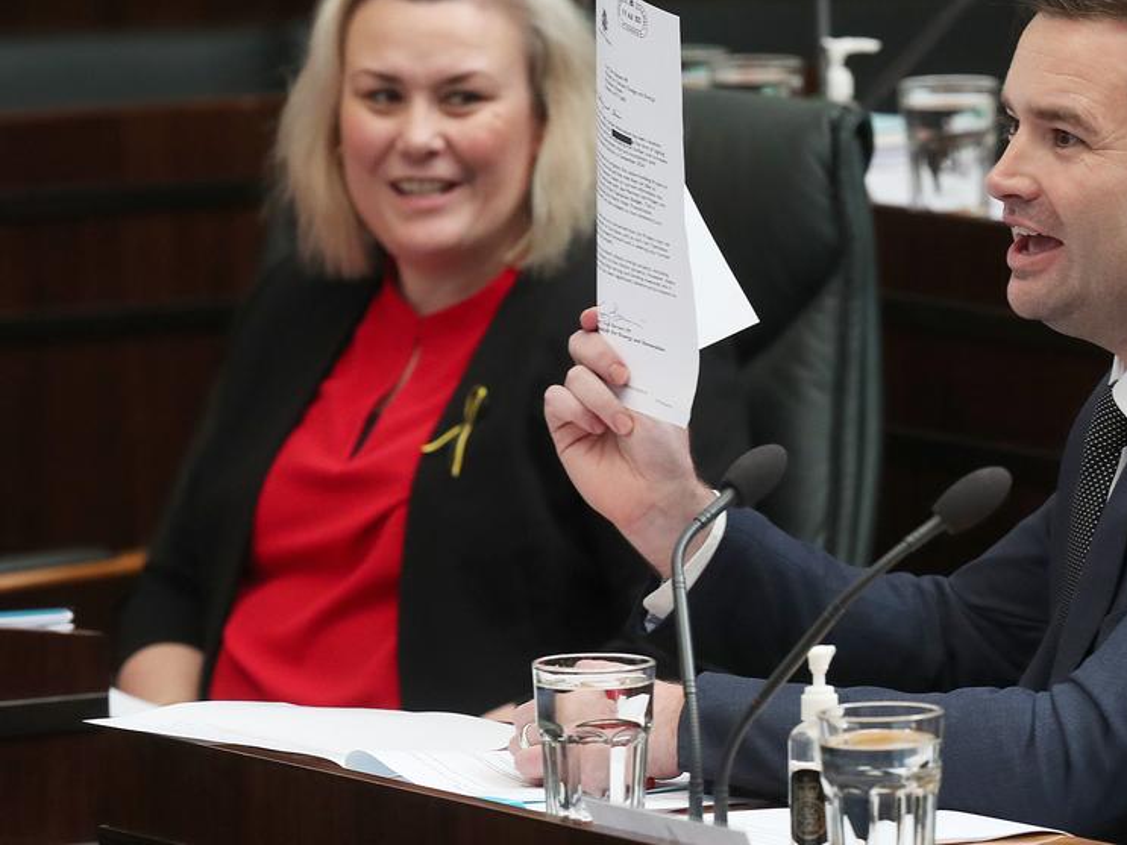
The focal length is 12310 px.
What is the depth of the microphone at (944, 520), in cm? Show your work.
Opposite edges: (996, 465), (712, 793)
Real span parallel to the image plane: about 21.6 cm
Span in the image = sqrt((996 - 712)^2 + (793 - 465)^2) = 434 px
Distance from the camera = focal length * real span / span in the image = 12310 * 21.6 / 434 = 612.7 cm
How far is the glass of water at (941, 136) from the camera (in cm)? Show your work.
Opposite edges: (947, 74), (947, 211)
Real span parallel to the image plane: about 8.3 cm
Span in the image = 211 - 74 = 137 px
Distance from the camera = focal length * real span / span in the image = 12310 * 8.3 / 137 = 745.8 cm
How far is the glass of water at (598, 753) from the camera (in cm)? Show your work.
Opposite edges: (579, 653), (579, 816)
Real span parallel to the image plane: about 8.2 cm
Span in the image = 816 - 653 = 163 px
Distance from the camera = focal length * real span / span in the image = 12310 * 8.2 / 163 = 619.3 cm
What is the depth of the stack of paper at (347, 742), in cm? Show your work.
Opposite edges: (110, 707), (542, 790)
Real span parallel to the image plane: about 22.6 cm
Span in the image = sqrt((542 - 110)^2 + (790 - 707)^2) = 440 px
Distance from the camera = focal length * real span / span in the image = 12310 * 22.6 / 440 = 632.3 cm
